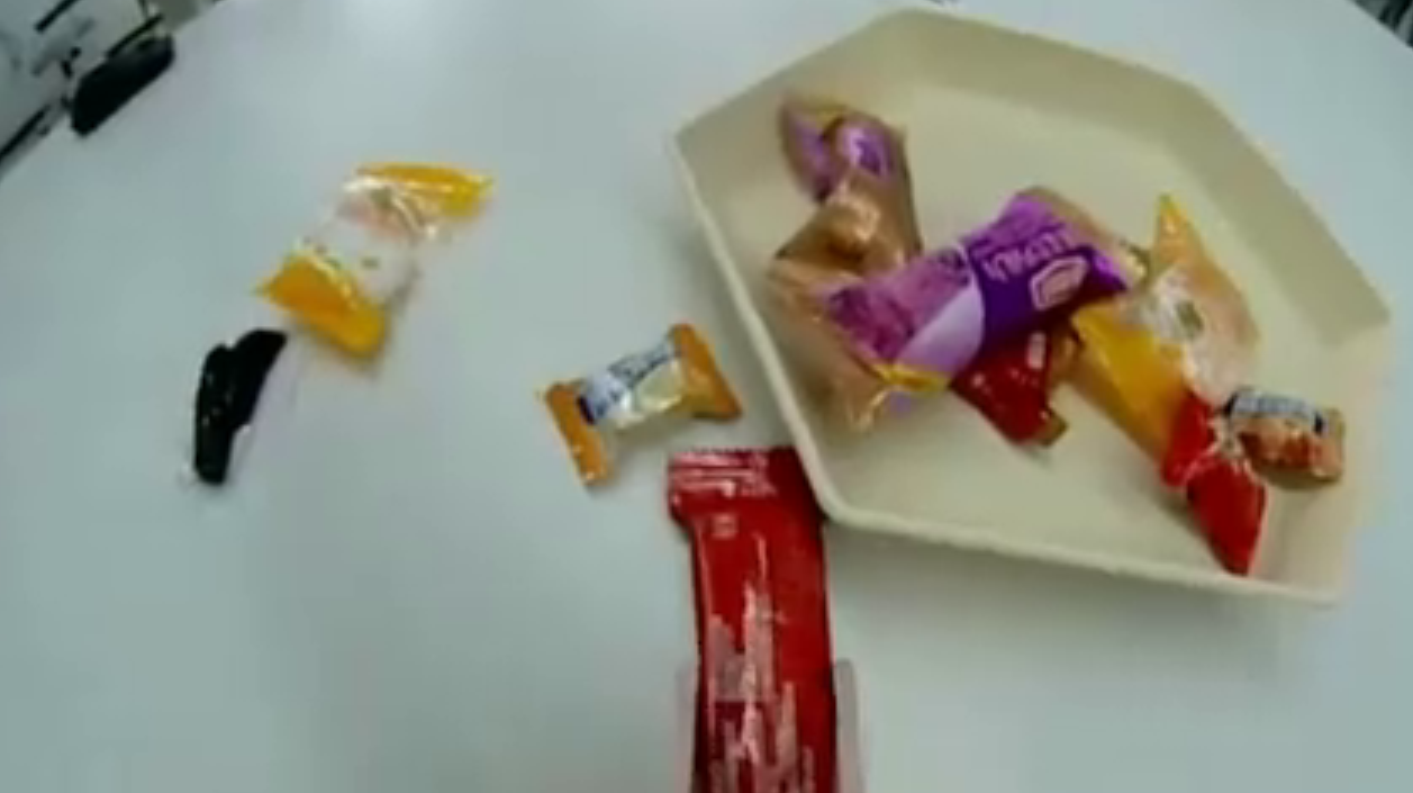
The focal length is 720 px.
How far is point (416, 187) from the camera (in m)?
0.191
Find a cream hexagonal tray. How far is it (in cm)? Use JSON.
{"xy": [1006, 109], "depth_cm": 21.6}
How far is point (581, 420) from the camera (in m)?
0.162
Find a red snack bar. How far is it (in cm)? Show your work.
Pixel: (743, 504)
Edges: (700, 679), (828, 671)
Span in pixels = sqrt((828 - 700)**2 + (679 - 671)**2) = 128 px
Real span ~ 2.4 cm
Depth = focal length * real span / span in pixels = 720 * 2.4 / 128 = 13.5 cm
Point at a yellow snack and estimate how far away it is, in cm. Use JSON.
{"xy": [1178, 335], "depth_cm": 15.1}
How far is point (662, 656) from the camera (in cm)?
14.5
